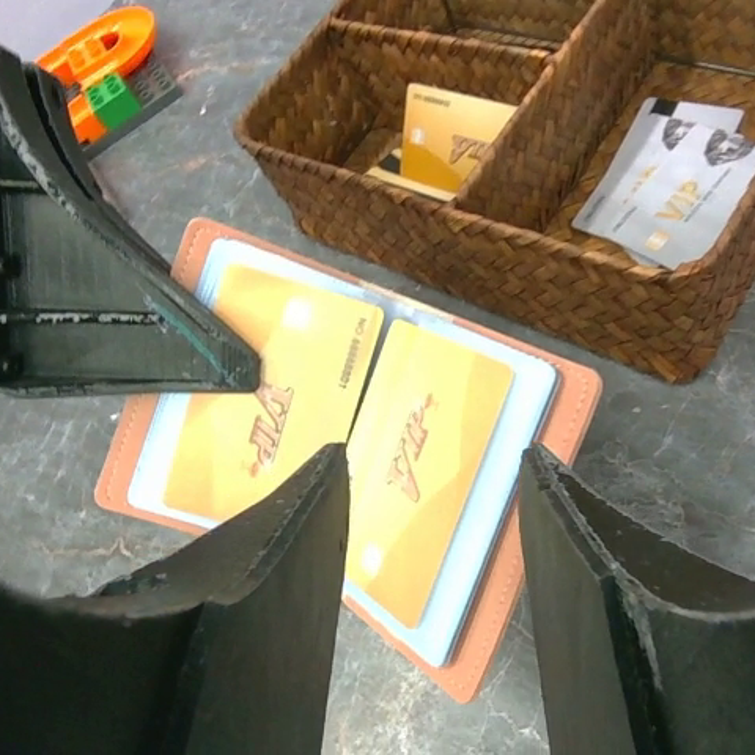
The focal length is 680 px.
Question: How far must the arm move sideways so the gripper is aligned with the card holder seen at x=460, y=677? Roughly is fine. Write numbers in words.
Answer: seven millimetres to the right

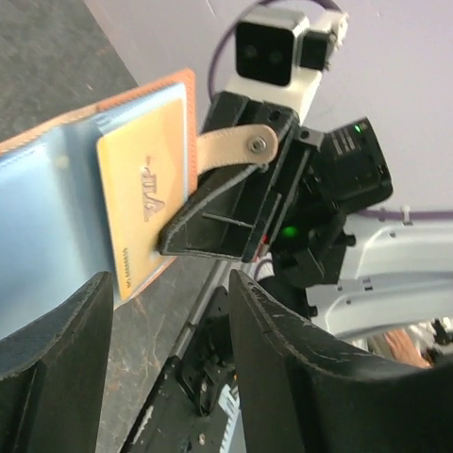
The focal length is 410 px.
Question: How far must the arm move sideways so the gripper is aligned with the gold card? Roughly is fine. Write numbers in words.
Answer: twelve millimetres to the left

